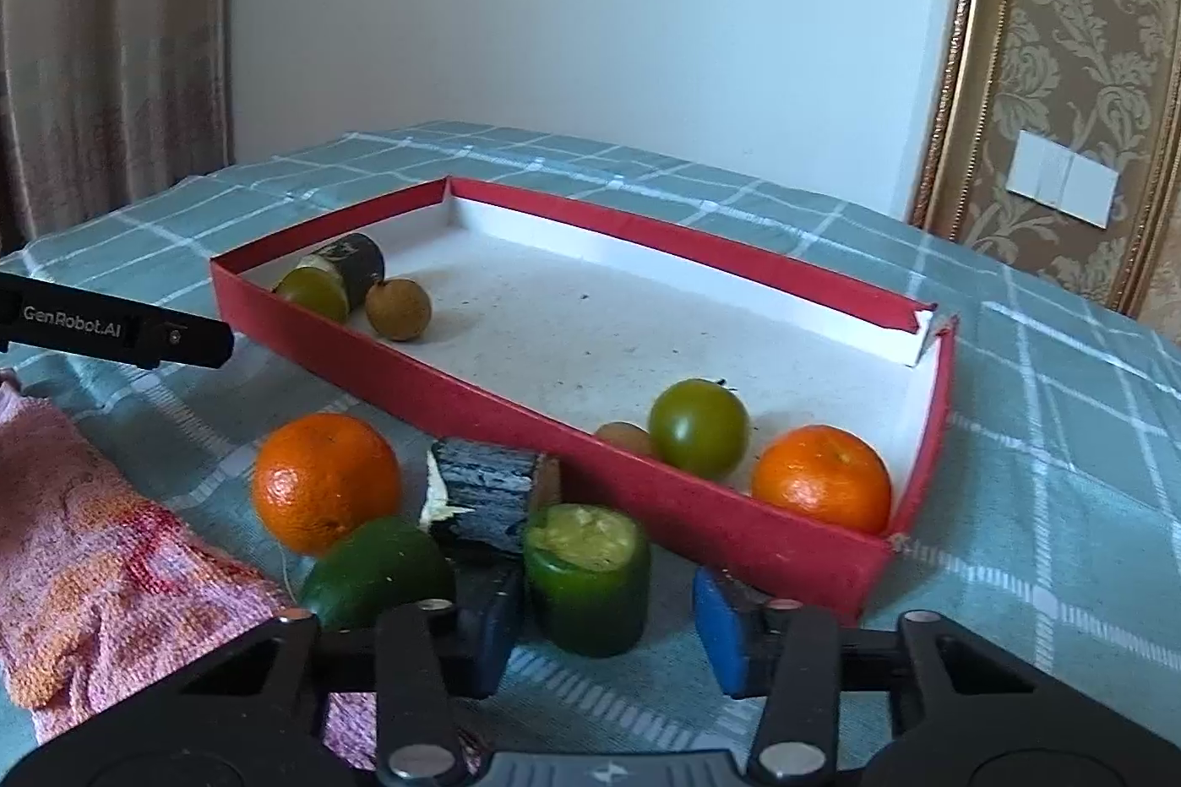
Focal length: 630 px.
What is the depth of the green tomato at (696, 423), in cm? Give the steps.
True size: about 3.4 cm
Opposite edges: (652, 406), (748, 444)
Size in pixels = sqrt((748 - 652)^2 + (444 - 406)^2) = 103 px
Depth = focal length * true size / size in pixels = 630 * 3.4 / 103 = 20.8 cm
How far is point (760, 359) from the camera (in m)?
0.29
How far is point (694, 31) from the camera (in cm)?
76.6
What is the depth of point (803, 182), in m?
0.84
